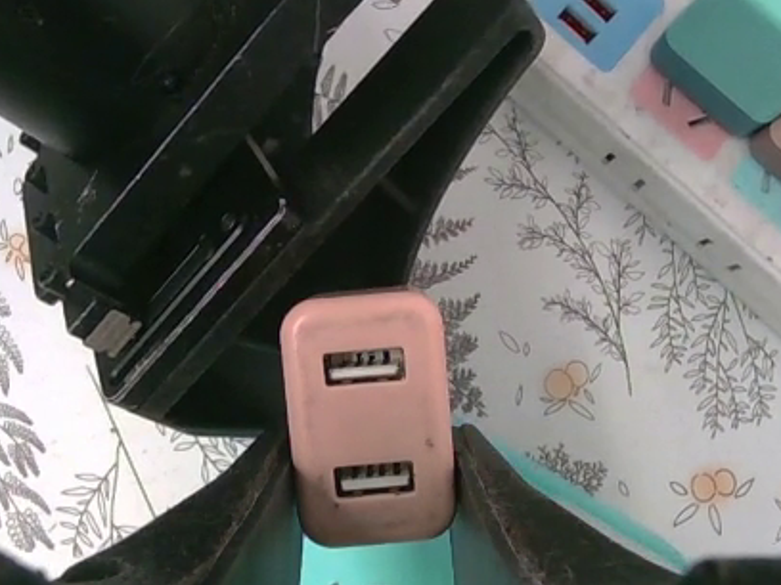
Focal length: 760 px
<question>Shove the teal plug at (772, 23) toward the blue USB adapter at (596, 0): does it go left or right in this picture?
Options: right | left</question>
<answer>left</answer>
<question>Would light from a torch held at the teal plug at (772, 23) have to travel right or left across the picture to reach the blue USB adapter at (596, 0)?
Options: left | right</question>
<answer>left</answer>
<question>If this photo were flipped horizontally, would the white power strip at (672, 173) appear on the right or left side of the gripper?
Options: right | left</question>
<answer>left</answer>
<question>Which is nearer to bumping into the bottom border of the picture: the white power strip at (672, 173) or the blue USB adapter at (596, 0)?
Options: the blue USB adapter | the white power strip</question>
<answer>the white power strip</answer>
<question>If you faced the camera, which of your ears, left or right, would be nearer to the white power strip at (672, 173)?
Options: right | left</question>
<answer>left</answer>
